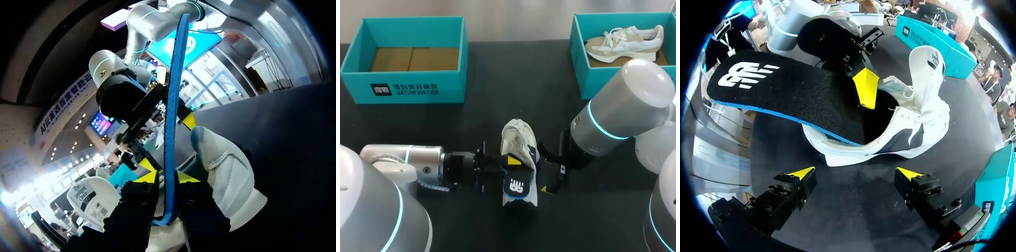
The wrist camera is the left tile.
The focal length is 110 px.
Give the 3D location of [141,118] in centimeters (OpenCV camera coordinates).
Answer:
(-4.6, -1.8, 19.8)

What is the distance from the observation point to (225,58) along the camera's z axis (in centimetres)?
137.8

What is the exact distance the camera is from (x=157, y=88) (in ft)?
0.584

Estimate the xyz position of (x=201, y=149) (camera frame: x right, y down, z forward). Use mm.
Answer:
(30, 18, 92)

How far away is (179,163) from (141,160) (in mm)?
240

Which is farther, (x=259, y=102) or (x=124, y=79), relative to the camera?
(x=259, y=102)

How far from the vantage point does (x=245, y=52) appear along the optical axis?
3.915 feet

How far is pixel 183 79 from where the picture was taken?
2.842 meters

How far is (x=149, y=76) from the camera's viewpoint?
34.8 centimetres

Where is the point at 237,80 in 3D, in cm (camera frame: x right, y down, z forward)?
(119.9, -82.5, 150.6)

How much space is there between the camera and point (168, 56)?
1.324m

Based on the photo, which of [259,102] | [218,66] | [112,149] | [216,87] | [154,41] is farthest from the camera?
[112,149]

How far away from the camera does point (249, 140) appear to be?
18.5cm

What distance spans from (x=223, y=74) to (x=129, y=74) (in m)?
2.681

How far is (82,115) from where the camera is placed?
17.893 feet

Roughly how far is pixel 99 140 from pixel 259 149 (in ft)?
23.771

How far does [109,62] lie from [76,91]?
7.405 m

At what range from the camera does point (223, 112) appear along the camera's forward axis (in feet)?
1.379

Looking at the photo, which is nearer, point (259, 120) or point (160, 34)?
point (259, 120)

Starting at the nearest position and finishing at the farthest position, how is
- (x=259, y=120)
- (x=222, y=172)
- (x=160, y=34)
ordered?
(x=222, y=172)
(x=259, y=120)
(x=160, y=34)

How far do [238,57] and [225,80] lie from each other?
120.7 centimetres

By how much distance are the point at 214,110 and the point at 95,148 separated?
7.018 meters

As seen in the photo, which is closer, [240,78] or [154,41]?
[154,41]
